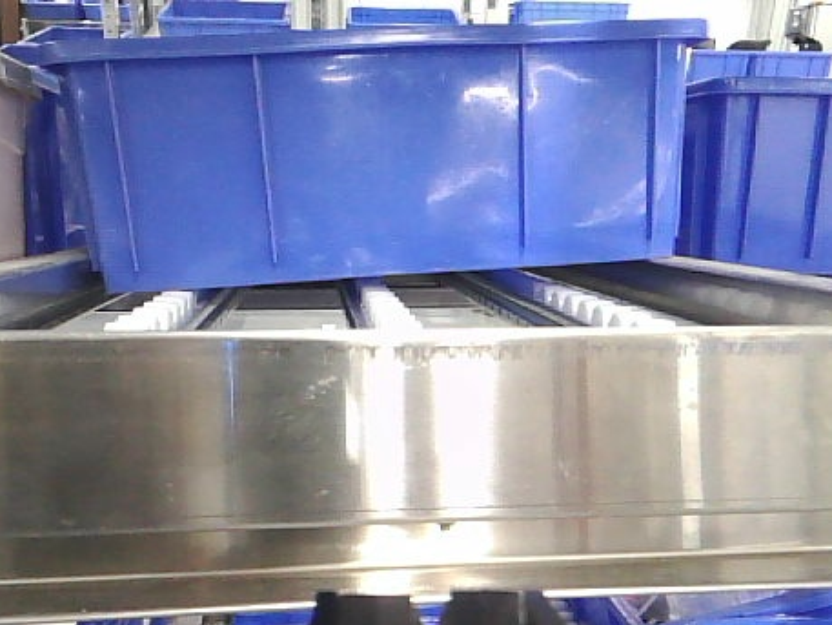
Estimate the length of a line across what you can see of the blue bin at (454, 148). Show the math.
True size ≈ 41.7 cm
Edge pixels: (84, 167), (677, 138)
Apparent size = √((677 - 84)² + (167 - 138)²) = 594 px
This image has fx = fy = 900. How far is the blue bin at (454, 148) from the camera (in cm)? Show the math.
Distance from the camera = focal length · true size / apparent size = 900 · 41.7 / 594 = 63.2 cm
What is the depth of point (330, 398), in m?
0.297
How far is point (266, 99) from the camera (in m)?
0.618
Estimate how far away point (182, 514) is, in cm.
30.4
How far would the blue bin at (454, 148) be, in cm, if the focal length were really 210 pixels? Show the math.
Distance from the camera = focal length · true size / apparent size = 210 · 41.7 / 594 = 14.7 cm
